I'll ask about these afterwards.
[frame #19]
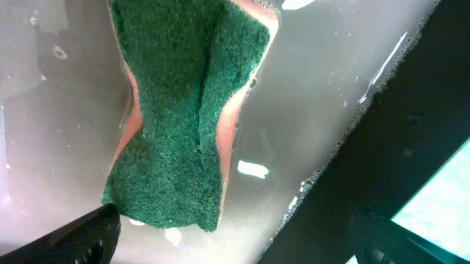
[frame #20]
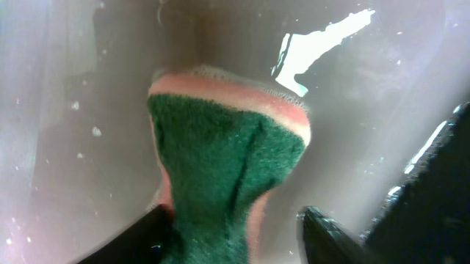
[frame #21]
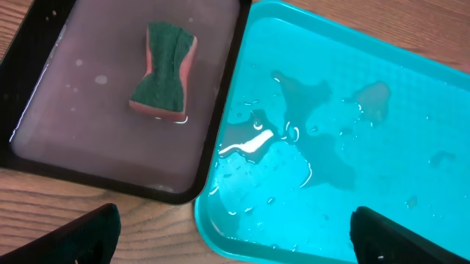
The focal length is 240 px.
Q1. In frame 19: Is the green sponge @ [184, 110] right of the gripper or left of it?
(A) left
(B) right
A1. A

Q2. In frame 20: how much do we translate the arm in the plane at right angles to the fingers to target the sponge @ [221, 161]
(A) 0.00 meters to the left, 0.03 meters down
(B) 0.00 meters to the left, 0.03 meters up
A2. B

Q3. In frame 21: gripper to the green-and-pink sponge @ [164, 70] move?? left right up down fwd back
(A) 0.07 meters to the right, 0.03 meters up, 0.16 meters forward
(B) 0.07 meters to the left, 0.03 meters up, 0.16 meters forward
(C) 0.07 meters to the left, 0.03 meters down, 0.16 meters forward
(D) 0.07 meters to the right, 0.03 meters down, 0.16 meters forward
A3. B

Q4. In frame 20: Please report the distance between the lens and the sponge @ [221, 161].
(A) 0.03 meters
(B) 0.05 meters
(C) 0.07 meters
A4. C

